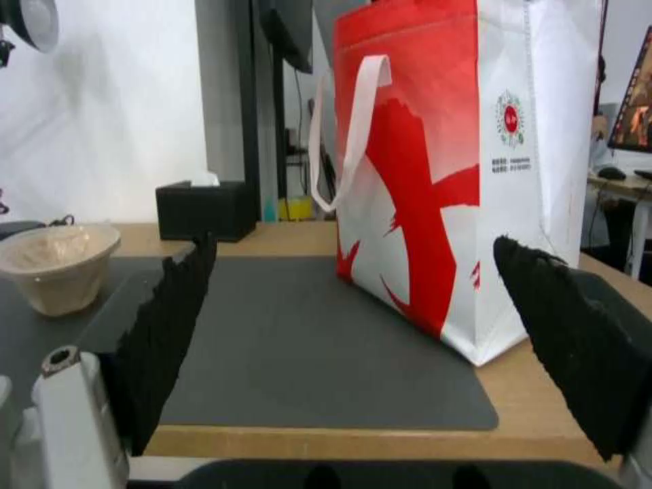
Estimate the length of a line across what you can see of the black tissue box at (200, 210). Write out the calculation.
True size ≈ 22.8 cm
Opposite edges: (158, 209), (256, 212)
Size in the image = √((256 - 158)² + (212 - 209)²) = 98 px
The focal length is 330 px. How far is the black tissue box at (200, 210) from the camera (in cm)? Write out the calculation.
Distance = focal length × true size / size in the image = 330 × 22.8 / 98 = 76.8 cm
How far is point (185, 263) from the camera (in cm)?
10.0
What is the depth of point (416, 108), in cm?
33.9
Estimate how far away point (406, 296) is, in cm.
39.9
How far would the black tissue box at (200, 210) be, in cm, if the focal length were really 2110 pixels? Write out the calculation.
Distance = focal length × true size / size in the image = 2110 × 22.8 / 98 = 490.9 cm
